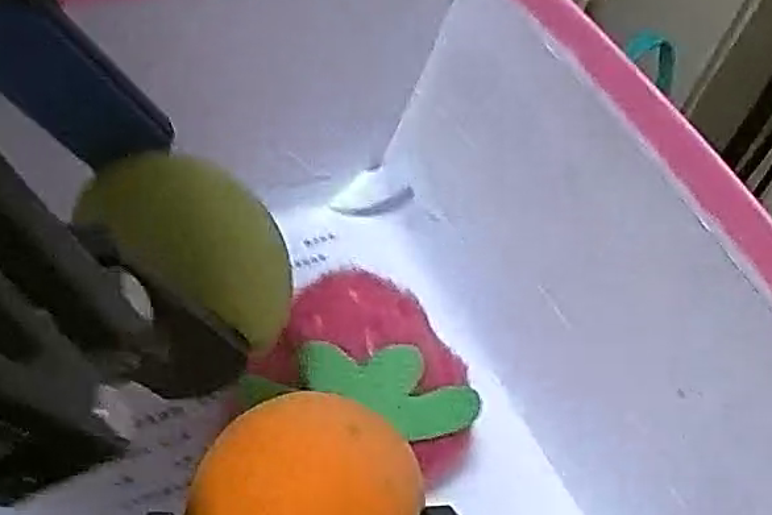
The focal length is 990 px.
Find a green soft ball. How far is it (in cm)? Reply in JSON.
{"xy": [174, 212], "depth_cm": 18.8}
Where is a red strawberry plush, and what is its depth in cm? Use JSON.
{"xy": [357, 336], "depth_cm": 24.3}
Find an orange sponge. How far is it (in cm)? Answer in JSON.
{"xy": [306, 497], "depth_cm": 13.9}
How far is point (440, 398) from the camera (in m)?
0.239
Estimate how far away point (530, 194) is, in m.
0.263
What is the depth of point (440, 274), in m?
0.303
